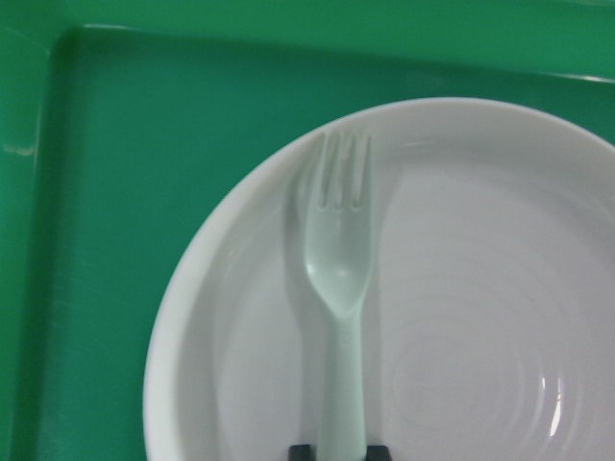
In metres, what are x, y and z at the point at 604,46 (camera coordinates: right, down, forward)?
(0.096, -0.060, 0.143)

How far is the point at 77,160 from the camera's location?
152 millimetres

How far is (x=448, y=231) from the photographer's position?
14.8 cm

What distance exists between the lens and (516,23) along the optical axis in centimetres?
13.8

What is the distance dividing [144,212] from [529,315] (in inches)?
5.27

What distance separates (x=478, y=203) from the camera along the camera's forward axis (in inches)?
5.85

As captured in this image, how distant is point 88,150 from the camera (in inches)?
5.99

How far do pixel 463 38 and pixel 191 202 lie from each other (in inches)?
4.13

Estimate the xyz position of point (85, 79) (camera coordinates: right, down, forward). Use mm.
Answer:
(-76, -53, 153)

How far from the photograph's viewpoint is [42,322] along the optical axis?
150mm

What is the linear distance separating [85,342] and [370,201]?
0.351ft

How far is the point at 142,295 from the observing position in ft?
0.50

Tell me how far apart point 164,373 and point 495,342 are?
106 millimetres

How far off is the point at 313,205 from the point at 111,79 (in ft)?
0.27

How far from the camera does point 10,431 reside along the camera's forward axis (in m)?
0.15

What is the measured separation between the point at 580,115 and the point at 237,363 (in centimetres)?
14.5

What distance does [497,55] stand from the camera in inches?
5.91

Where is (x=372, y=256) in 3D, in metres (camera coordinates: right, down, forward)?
(0.021, 0.008, 0.143)
